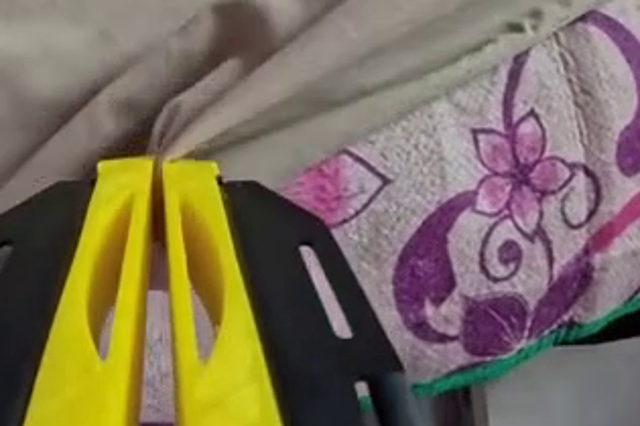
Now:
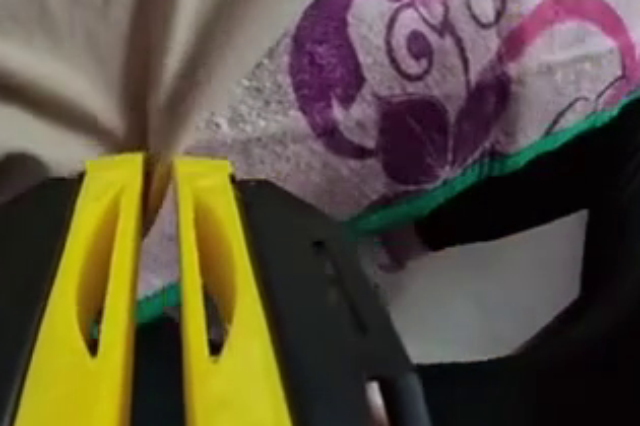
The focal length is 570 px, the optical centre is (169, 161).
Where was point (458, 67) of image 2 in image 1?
[543, 266]
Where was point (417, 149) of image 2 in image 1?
[496, 332]
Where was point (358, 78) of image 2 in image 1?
[450, 283]
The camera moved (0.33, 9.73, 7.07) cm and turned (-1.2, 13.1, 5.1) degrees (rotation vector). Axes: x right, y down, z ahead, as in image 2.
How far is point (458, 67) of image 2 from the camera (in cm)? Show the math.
Same point in image 1: (543, 266)
Lens distortion: too large to triangulate
Depth by eye ≈ 30.6 cm
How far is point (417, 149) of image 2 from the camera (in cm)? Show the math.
Same point in image 1: (496, 332)
Lens distortion: too large to triangulate
Depth by eye ≈ 30.9 cm
